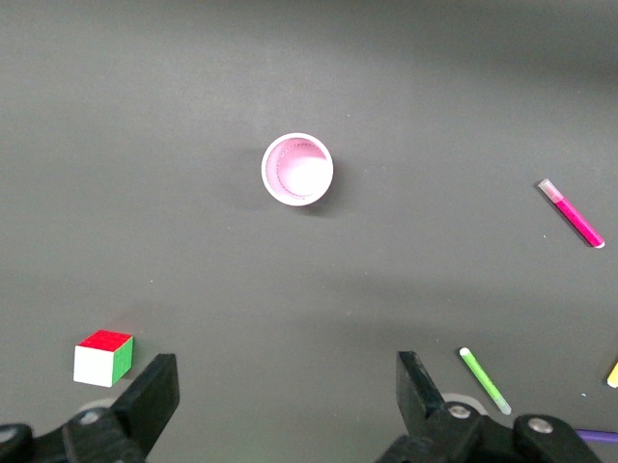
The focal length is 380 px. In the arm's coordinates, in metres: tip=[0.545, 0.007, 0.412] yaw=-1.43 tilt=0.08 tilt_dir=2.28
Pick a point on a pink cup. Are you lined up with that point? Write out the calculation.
Pink cup: pixel (297, 169)
Spot straight below the gripper: (323, 240)
Error right in the image ≈ -0.035 m
Error up in the image ≈ 0.108 m
Image right, in the arm's axes = (cos(yaw), sin(yaw)) = (cos(-1.43), sin(-1.43)) = (0.140, -0.990)
Image up, in the arm's axes = (-sin(yaw), cos(yaw)) = (0.990, 0.140)
Move = error right × image right + error up × image up = -0.035 × (0.140, -0.990) + 0.108 × (0.990, 0.140) = (0.102, 0.050) m
Target = tip + move = (0.545, 0.007) + (0.102, 0.050) = (0.647, 0.057) m
Distance to move = √(0.102² + 0.050²) = 0.114 m
Lined up (within 0.02 m)? 0.114 ≥ 0.02, so no
